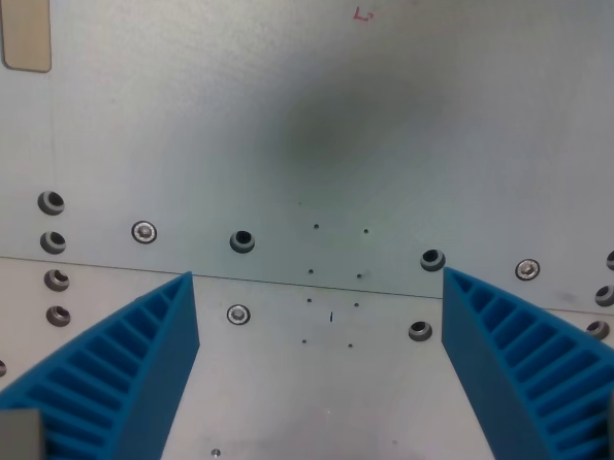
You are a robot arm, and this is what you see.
1. Does point (x=236, y=439) sit beyond the 1000 mm mark from the camera? Return JSON.
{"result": false}
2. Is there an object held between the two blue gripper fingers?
No, nothing is held.
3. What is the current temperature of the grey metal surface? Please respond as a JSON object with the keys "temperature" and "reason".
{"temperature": null, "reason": "The temperature of the surface cannot be determined from a photograph."}
4. Camera distance of the grey metal plate at (x=320, y=121), in mm? Return JSON.
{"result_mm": 424}
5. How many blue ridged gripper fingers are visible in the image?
Two fingers.
